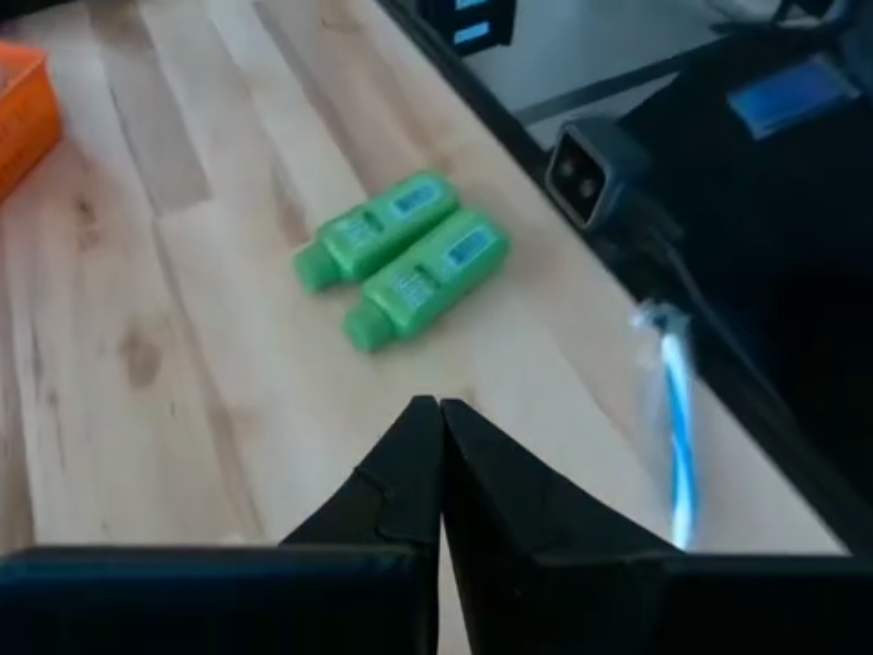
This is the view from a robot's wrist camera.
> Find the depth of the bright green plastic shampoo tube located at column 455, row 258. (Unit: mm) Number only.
312
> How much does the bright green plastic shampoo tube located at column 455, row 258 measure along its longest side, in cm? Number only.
9.9
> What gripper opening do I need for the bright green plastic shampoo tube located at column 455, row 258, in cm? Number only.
3.7
